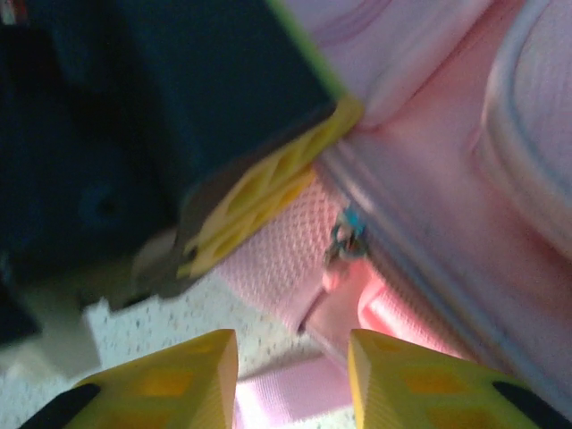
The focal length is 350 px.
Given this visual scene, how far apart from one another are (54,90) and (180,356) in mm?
55

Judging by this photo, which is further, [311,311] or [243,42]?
[311,311]

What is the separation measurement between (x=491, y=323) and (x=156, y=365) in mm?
77

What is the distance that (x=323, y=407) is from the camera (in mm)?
183

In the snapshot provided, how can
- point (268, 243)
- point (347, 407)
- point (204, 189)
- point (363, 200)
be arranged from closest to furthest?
point (204, 189) < point (363, 200) < point (268, 243) < point (347, 407)

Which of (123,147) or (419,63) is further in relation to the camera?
(419,63)

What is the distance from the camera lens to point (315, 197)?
119 mm

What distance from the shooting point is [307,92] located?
6.4cm

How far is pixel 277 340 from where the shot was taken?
198 mm

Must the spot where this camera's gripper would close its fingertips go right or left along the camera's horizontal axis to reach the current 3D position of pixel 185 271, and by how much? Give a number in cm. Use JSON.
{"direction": "left", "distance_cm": 2.2}

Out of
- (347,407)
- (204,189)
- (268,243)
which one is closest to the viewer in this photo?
(204,189)

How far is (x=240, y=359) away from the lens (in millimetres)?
203

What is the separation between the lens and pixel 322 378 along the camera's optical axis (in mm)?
185

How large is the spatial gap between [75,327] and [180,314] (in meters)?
0.173

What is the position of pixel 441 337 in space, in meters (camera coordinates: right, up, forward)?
(0.040, -0.031, 0.089)

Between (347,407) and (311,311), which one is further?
(347,407)

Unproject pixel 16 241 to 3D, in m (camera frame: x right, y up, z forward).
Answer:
(-0.030, -0.003, 0.039)

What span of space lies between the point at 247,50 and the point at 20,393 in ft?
1.019

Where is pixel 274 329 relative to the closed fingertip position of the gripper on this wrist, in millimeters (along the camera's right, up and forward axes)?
(-9, -29, 106)

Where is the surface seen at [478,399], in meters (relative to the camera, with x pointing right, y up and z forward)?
(0.032, -0.031, 0.058)

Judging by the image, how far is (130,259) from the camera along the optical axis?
4.8cm

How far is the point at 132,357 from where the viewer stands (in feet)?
0.744

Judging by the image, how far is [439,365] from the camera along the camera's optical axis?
7.1 cm

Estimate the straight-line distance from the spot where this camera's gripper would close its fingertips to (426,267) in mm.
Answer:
41

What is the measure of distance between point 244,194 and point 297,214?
0.057 metres

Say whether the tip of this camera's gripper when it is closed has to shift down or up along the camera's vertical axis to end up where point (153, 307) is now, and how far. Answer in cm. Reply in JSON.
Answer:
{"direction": "down", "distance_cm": 2.4}
